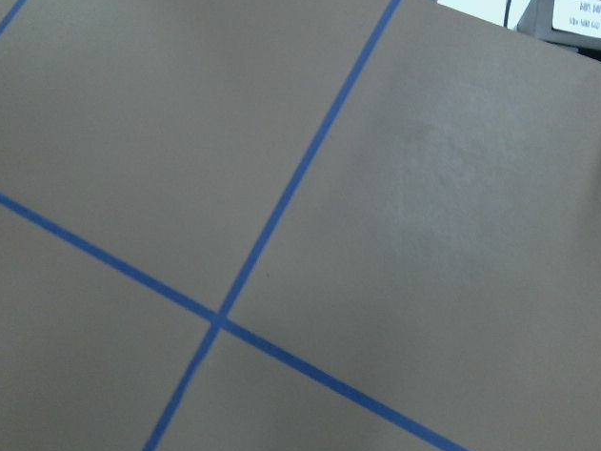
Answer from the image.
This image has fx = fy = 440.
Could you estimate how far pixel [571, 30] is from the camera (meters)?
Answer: Approximately 0.493 m.
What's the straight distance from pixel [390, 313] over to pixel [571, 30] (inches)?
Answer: Just about 15.3 in.
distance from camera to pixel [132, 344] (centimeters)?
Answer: The depth is 40.6 cm.
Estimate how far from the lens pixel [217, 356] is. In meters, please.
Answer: Somewhere near 0.398 m.
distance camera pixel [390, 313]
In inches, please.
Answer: 15.6 in or so.
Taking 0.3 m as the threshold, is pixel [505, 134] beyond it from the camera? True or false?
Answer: true
